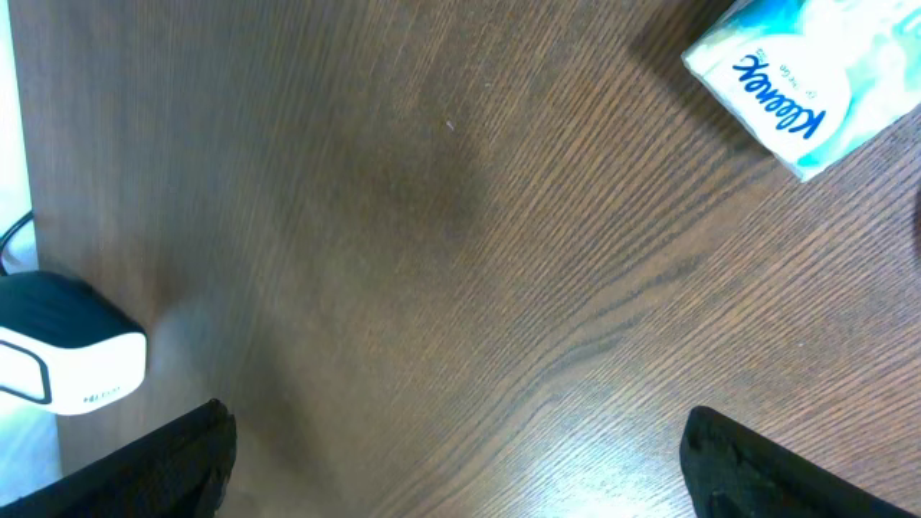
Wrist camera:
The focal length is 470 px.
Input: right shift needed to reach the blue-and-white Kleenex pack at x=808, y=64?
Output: yes
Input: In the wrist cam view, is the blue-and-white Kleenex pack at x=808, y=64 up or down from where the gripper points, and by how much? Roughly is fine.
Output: up by 7 cm
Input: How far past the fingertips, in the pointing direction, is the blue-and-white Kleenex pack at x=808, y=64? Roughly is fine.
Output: 6 cm
